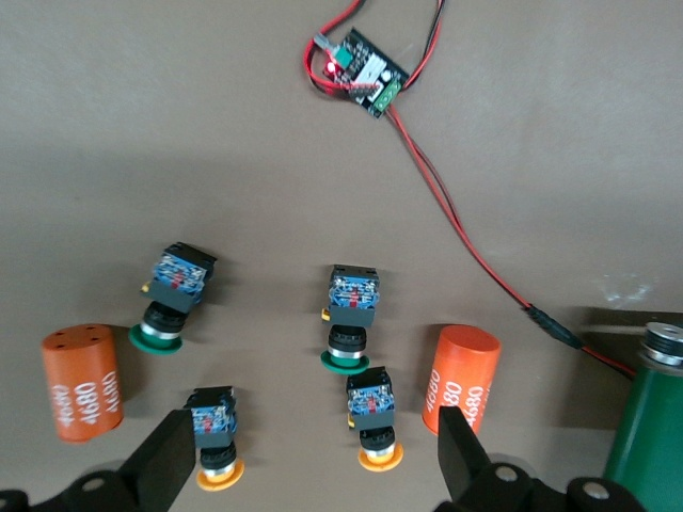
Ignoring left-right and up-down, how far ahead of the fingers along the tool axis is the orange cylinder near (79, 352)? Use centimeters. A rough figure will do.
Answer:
Approx. 13 cm.
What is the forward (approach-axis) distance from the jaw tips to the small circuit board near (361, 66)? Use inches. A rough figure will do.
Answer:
Approx. 5 in.
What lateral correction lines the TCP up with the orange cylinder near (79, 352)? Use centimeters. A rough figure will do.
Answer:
Left 18 cm.
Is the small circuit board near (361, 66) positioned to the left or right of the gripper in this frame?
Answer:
Right.
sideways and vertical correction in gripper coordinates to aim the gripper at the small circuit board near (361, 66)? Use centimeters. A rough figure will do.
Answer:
Right 2 cm / up 18 cm.
